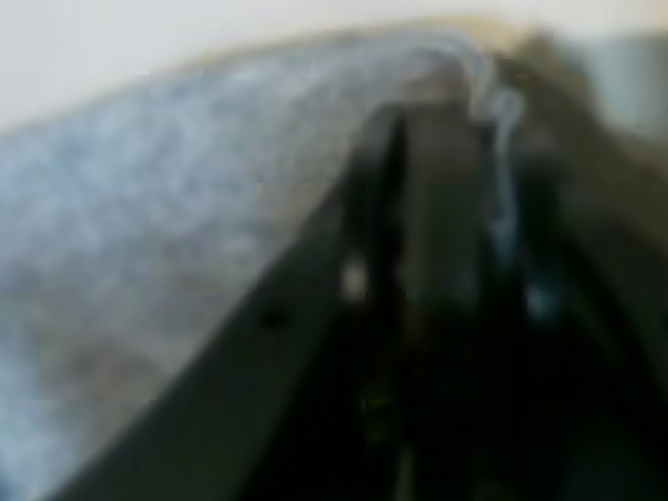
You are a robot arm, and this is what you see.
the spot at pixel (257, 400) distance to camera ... 8 centimetres
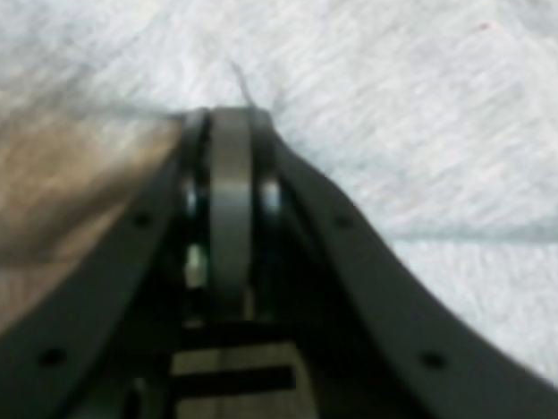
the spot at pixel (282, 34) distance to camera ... 11 centimetres
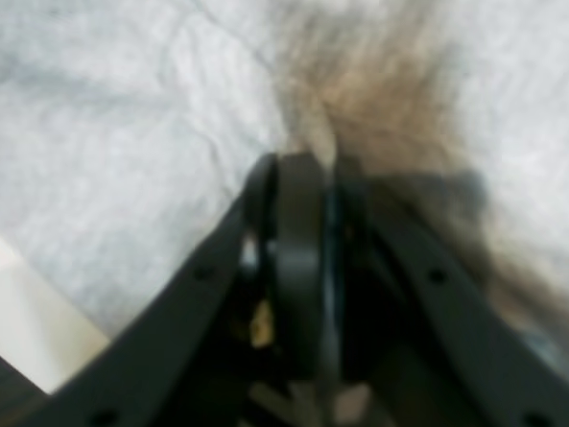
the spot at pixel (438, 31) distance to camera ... 11 centimetres
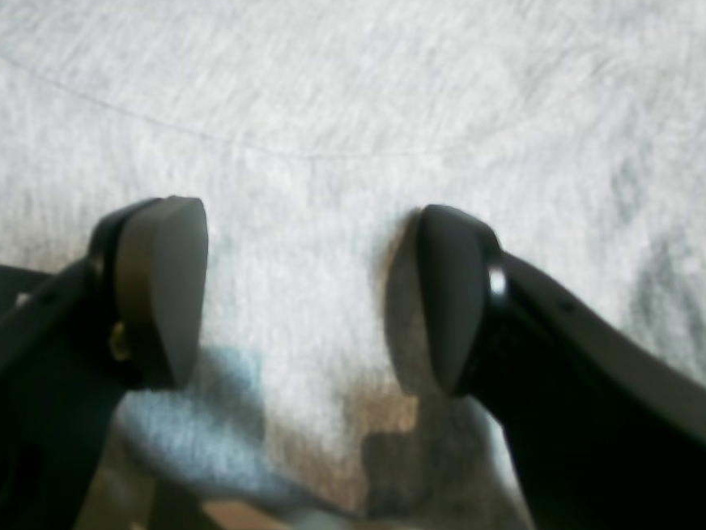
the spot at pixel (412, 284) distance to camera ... 13 centimetres
